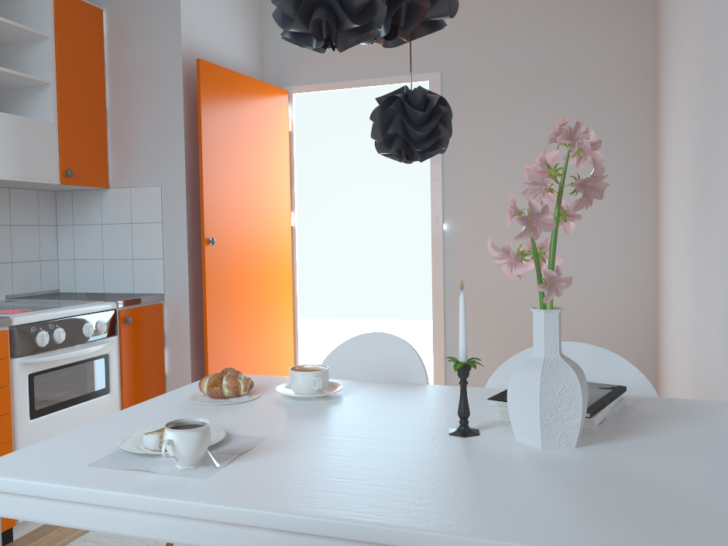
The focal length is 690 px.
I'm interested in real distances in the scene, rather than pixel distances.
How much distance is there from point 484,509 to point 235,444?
0.50 m

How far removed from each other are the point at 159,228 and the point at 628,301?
8.13 ft

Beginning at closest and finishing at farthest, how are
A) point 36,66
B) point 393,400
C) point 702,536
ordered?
point 702,536
point 393,400
point 36,66

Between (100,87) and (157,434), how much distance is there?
2767 millimetres

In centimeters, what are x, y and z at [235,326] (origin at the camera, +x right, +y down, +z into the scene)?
(-68, 28, 364)

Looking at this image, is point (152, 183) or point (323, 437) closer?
point (323, 437)

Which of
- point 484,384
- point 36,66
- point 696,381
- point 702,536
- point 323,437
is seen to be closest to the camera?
point 702,536

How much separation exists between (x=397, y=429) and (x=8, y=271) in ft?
9.06

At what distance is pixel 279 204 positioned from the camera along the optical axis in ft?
13.3

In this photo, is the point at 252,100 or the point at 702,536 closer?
the point at 702,536

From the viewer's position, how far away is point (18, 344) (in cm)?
259

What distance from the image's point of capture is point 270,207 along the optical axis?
156 inches

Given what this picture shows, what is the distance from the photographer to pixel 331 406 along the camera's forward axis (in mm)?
1521

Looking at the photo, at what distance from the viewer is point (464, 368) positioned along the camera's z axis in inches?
50.5

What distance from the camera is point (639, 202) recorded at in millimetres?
3620

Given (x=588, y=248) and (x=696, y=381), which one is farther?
(x=588, y=248)

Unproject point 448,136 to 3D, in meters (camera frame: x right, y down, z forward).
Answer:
(0.17, -0.28, 1.42)

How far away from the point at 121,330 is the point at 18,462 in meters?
2.08

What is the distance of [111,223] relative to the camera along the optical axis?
3566 mm

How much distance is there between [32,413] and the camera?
2674 millimetres

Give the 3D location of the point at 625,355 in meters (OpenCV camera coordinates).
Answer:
(1.39, 0.44, 3.69)

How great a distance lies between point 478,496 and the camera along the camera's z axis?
0.99 meters

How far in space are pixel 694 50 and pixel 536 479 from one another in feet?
5.71
